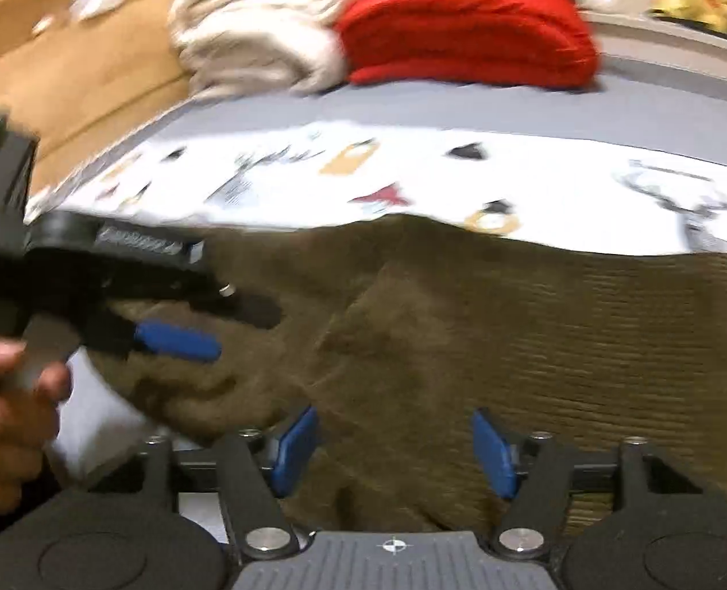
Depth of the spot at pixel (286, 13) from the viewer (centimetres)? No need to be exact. 88
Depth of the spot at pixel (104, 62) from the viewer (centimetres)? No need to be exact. 92
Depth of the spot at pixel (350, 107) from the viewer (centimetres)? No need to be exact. 77
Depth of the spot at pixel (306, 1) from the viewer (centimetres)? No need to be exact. 85
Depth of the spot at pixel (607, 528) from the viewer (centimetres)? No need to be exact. 5
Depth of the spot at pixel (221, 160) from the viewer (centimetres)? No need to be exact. 67
